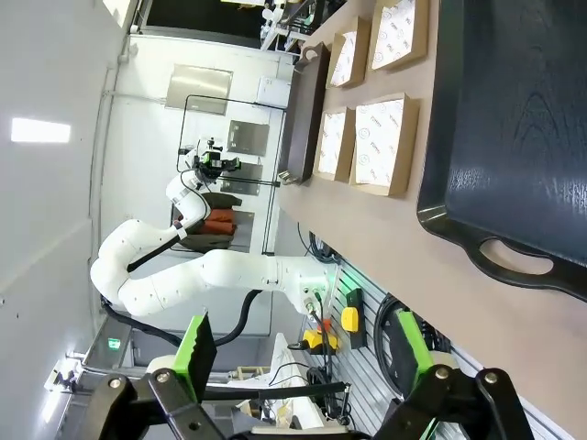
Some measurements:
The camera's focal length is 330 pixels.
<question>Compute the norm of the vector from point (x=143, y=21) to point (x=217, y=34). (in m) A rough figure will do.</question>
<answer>1.1</answer>
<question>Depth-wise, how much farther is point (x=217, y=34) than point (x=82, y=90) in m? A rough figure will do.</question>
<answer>1.3</answer>
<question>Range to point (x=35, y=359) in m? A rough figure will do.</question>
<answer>2.1</answer>
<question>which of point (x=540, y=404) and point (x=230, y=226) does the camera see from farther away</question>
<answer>point (x=230, y=226)</answer>
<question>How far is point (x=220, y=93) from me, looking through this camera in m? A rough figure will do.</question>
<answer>4.1</answer>
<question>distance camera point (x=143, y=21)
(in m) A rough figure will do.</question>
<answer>3.7</answer>
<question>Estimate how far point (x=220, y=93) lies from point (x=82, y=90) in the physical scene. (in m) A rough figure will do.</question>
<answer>1.9</answer>
